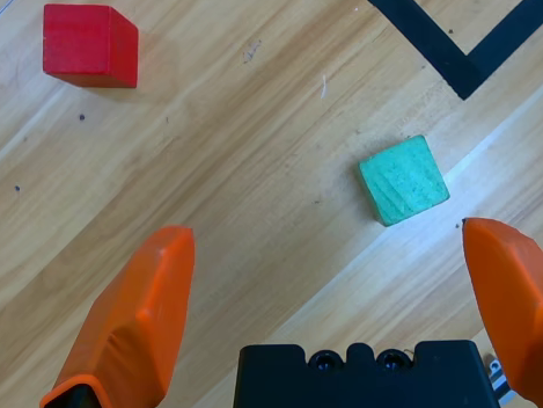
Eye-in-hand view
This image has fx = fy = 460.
**Question:** How far into the scene is pixel (108,103), counting from the camera? Tell me briefly.
**Answer:** It's about 31.2 centimeters away.

**Question:** More than 50 centimeters between the camera and pixel (460,111)?
**Answer:** No

**Question:** What depth would a depth sensor at the camera report for pixel (408,154)? Tell me briefly.
**Answer:** Roughly 25.1 centimeters.

**Question:** Compute the norm of the vector from pixel (408,154) to pixel (338,347). Tell me briefly.
**Answer:** Straight line: 13.6 centimeters.

